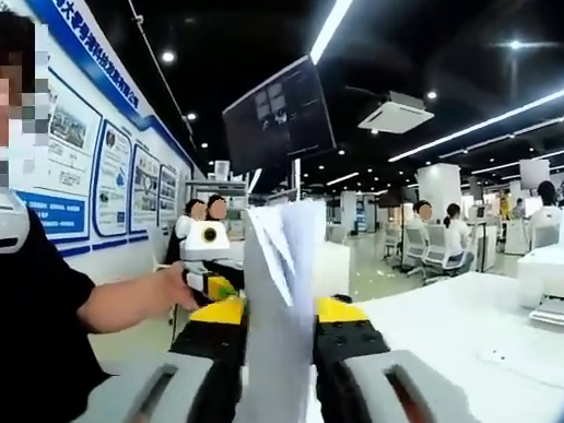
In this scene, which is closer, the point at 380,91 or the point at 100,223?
the point at 100,223

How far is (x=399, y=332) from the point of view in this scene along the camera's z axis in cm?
44.6

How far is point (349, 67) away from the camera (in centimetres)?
232.0

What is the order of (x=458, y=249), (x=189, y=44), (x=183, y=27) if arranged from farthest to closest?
1. (x=458, y=249)
2. (x=189, y=44)
3. (x=183, y=27)

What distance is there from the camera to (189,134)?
4392mm

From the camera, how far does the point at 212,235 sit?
1.184 feet

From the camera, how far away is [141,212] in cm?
258.7

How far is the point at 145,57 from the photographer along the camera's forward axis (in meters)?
1.914

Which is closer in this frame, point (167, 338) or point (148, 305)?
point (148, 305)

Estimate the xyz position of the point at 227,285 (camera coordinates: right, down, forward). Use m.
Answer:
(-0.067, 0.094, 0.273)

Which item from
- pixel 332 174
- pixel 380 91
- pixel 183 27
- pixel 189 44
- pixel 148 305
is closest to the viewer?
pixel 148 305

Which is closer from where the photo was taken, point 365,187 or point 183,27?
point 183,27

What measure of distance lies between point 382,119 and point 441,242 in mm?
1922

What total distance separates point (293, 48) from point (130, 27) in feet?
5.956

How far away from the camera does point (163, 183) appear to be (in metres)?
3.418

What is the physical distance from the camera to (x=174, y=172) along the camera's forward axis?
401.3 cm

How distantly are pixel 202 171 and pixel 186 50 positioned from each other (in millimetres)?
4372

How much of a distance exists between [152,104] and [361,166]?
463.2 centimetres

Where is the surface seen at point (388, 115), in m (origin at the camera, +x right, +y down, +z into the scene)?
(1.529, -1.346, 2.822)

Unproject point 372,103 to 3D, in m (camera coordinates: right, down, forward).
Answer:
(1.310, -1.537, 2.868)

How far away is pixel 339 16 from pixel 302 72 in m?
1.216

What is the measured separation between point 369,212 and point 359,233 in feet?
1.926

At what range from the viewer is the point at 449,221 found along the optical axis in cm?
240.0
